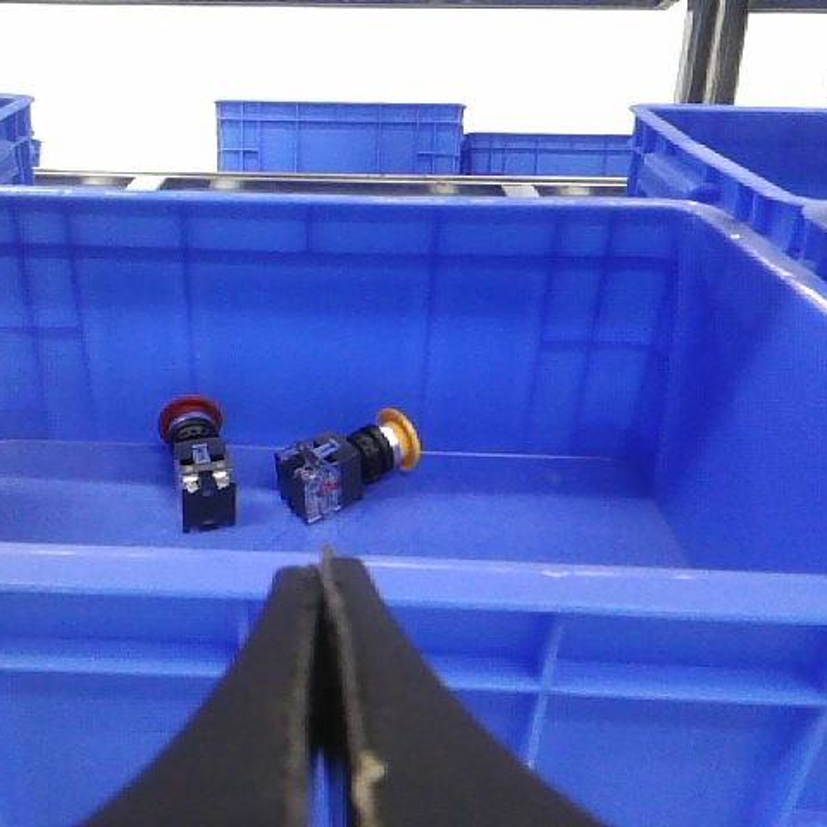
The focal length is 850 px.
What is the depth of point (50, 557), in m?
0.190
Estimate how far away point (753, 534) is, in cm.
37.6
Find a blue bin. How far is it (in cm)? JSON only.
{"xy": [381, 138], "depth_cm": 147.3}
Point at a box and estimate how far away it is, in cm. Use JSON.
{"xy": [491, 154], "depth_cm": 178.8}
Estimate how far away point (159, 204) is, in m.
0.462
